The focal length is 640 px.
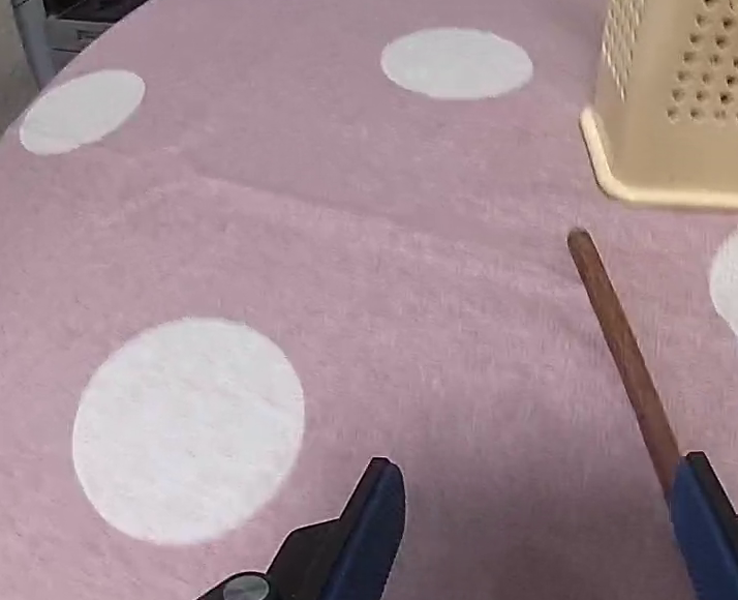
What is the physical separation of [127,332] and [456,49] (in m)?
0.20

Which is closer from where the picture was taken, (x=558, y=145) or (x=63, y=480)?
(x=63, y=480)

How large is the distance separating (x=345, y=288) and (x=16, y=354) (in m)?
0.11

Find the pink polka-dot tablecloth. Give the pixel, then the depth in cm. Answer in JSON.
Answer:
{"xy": [352, 233], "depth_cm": 20.6}

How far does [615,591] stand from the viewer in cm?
12.5

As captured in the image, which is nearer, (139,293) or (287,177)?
(139,293)

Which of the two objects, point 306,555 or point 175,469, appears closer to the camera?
point 306,555

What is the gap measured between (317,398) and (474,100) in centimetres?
14.8

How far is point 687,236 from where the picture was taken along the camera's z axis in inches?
7.61

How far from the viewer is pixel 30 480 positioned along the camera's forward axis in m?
0.16

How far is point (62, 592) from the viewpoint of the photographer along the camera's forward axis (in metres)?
0.14

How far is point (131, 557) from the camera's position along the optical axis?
0.14 m

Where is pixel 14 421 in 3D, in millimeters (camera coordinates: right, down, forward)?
(-111, 35, 170)

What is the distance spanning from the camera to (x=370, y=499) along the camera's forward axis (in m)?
0.10

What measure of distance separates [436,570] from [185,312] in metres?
0.11

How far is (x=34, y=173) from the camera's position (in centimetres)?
24.9

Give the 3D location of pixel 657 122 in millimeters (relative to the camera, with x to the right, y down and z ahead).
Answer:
(90, -58, 181)

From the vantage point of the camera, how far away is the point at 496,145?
0.23 metres

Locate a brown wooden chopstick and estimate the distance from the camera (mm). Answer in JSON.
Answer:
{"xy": [626, 347], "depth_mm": 164}
